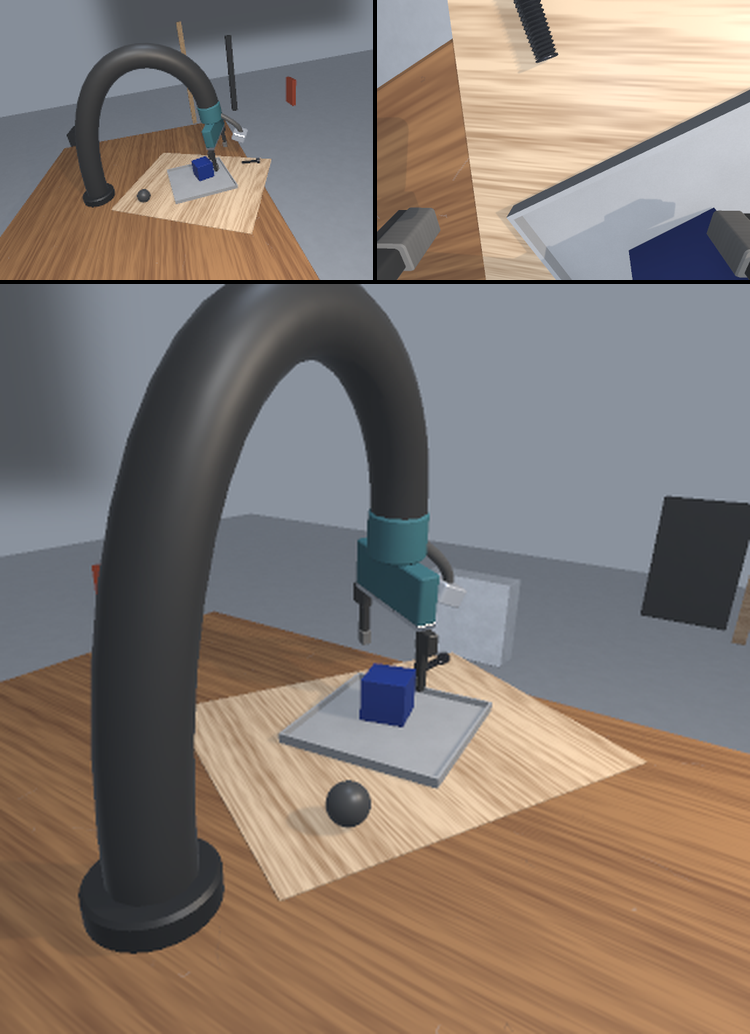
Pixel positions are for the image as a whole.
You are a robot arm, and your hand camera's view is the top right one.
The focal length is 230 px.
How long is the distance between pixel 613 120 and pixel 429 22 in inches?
41.96

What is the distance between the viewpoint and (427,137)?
0.405 feet

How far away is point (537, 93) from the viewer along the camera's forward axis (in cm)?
10.4

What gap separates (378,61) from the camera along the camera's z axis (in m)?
0.990

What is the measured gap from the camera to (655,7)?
8.5 centimetres

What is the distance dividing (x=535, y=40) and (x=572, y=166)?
0.197ft

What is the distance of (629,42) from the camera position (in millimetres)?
91

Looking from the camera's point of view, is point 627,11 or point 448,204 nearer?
point 627,11

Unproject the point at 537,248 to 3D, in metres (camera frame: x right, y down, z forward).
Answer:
(-0.014, 0.059, 0.124)

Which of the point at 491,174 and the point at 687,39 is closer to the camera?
the point at 687,39

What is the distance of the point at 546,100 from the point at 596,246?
0.084 metres

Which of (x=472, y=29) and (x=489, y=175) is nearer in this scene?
(x=472, y=29)

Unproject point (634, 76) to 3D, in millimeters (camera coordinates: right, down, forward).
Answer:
(30, -26, 95)

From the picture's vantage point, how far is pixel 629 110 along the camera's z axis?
3.93 inches

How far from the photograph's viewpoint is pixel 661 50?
0.090 m

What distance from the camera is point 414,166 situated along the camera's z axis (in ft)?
0.432

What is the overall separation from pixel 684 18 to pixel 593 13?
0.111ft
